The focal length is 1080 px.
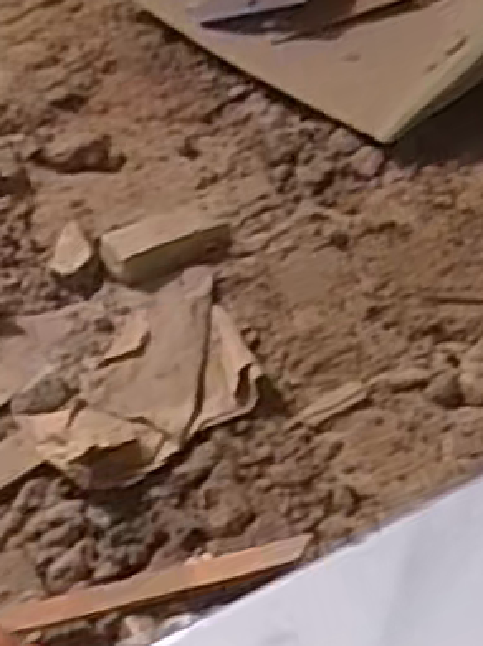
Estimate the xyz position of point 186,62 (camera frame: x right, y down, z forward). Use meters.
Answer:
(-0.055, -0.256, 1.054)

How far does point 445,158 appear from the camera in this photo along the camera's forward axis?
37.49 inches

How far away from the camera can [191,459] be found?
710 mm

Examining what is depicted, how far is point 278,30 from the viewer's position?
41.40 inches

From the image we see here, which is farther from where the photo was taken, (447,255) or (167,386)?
(447,255)

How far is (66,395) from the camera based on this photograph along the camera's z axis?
74.4cm

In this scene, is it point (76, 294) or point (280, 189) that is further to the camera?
point (280, 189)

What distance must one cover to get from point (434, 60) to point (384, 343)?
1.112 feet

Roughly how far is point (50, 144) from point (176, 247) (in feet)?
0.59

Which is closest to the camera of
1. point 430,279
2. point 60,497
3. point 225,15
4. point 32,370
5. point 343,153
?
point 60,497

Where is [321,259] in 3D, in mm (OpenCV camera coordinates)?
(64, -51, 856)

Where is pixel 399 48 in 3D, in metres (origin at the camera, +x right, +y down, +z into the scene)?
(0.152, -0.263, 1.019)

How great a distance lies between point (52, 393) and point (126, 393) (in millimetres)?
49

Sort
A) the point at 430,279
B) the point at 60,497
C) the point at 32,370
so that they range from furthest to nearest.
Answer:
the point at 430,279 > the point at 32,370 > the point at 60,497

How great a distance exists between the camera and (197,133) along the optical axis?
0.98 metres

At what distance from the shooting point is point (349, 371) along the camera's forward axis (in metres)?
0.77

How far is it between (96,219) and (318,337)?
212mm

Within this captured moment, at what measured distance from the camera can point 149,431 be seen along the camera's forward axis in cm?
71.7

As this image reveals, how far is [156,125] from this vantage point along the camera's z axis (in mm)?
988

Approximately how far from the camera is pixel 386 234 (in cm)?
88.2

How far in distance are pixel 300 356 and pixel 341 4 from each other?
444 millimetres

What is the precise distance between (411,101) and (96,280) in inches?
13.64

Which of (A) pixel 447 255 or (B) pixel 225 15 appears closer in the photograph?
(A) pixel 447 255
